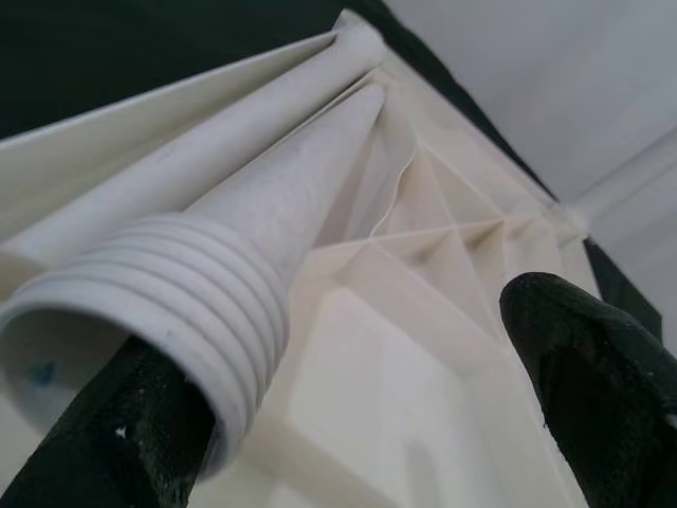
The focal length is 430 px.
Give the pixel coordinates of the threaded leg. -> [227, 248]
